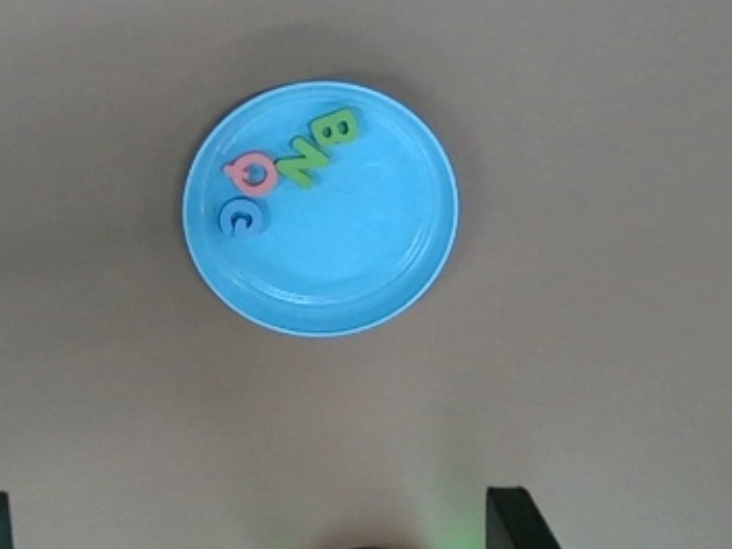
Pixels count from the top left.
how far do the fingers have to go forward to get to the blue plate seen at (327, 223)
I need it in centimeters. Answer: ~44.2cm.
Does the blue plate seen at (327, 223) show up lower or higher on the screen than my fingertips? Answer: Higher.
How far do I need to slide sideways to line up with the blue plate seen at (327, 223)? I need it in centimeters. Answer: 3.4cm to the right.
